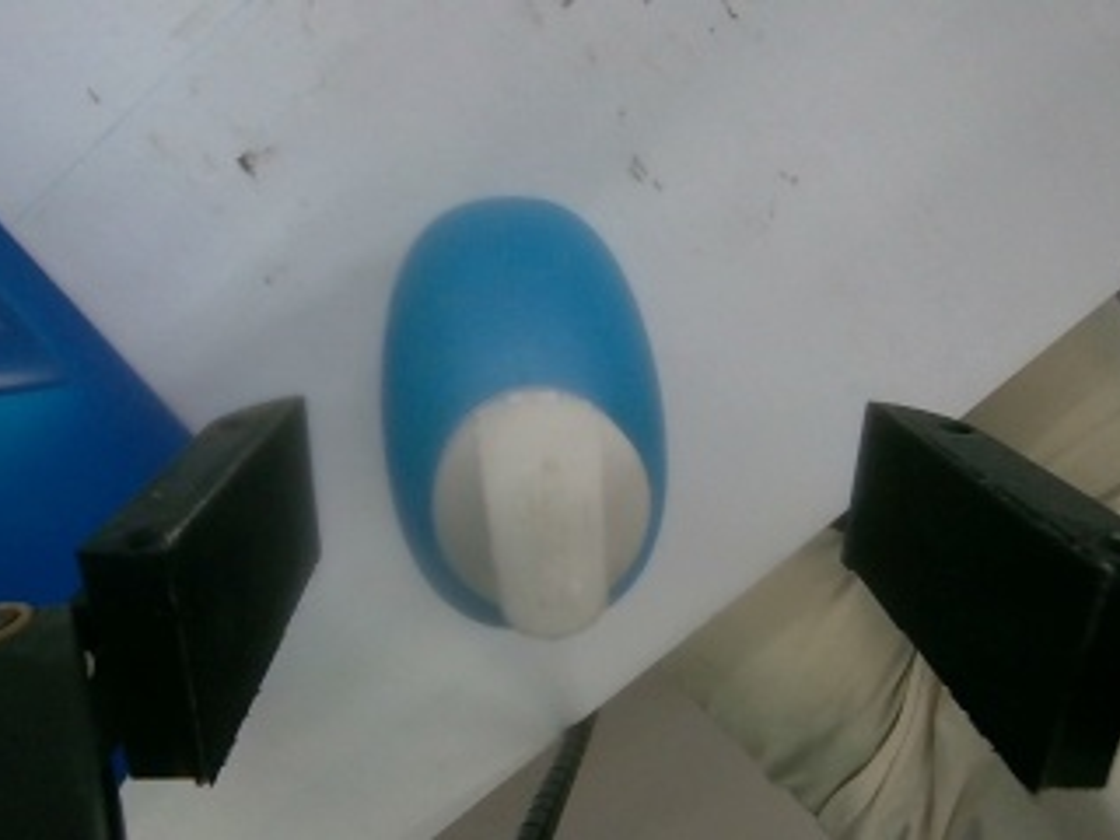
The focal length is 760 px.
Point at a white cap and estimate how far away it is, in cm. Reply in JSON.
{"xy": [540, 477], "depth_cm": 10.5}
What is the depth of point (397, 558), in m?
0.309
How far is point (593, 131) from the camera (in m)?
0.282
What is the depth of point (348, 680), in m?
0.317
